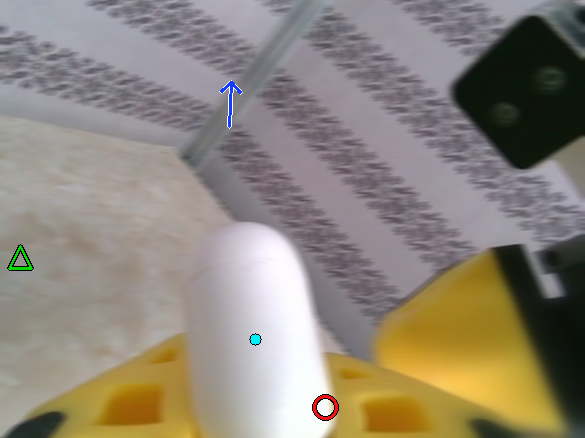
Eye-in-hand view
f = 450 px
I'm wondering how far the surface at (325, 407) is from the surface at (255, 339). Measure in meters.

Approximately 0.014 m

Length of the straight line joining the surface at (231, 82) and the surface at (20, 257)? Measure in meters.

Approximately 0.540 m

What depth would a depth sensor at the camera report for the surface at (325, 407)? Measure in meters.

Approximately 0.062 m

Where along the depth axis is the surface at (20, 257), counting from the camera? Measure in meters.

Approximately 0.384 m

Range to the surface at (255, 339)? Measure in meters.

Approximately 0.061 m

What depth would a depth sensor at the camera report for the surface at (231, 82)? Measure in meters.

Approximately 0.820 m

